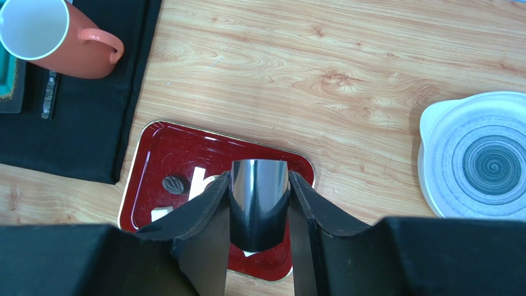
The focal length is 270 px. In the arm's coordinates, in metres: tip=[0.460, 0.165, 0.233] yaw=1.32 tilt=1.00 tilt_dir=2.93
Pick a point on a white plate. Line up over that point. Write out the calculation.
White plate: pixel (471, 153)
Where the gripper would land: (258, 177)
Offset right in the image ≈ 0.254 m
Offset up in the image ≈ 0.030 m
Image right, in the arm's axes = (cos(yaw), sin(yaw)) = (cos(1.32), sin(1.32)) = (0.248, 0.969)
Image up, in the arm's axes = (-sin(yaw), cos(yaw)) = (-0.969, 0.248)
Move = offset right · image right + offset up · image up = 0.254 · (0.248, 0.969) + 0.030 · (-0.969, 0.248) = (0.034, 0.254) m
Target = tip + move = (0.460, 0.165) + (0.034, 0.254) = (0.494, 0.419) m
Distance to move = √(0.034² + 0.254²) = 0.256 m
Lined up before the move (within 0.02 m)? 0.256 ≥ 0.02, so no
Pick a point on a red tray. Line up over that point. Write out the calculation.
Red tray: pixel (178, 147)
Where the gripper would land: (258, 177)
Offset right in the image ≈ -0.128 m
Offset up in the image ≈ 0.043 m
Image right, in the arm's axes = (cos(yaw), sin(yaw)) = (cos(1.32), sin(1.32)) = (0.248, 0.969)
Image up, in the arm's axes = (-sin(yaw), cos(yaw)) = (-0.969, 0.248)
Move = offset right · image right + offset up · image up = -0.128 · (0.248, 0.969) + 0.043 · (-0.969, 0.248) = (-0.073, -0.113) m
Target = tip + move = (0.460, 0.165) + (-0.073, -0.113) = (0.387, 0.052) m
Distance to move = √((-0.073)² + (-0.113)²) = 0.135 m
Lined up before the move (within 0.02 m)? 0.135 ≥ 0.02, so no
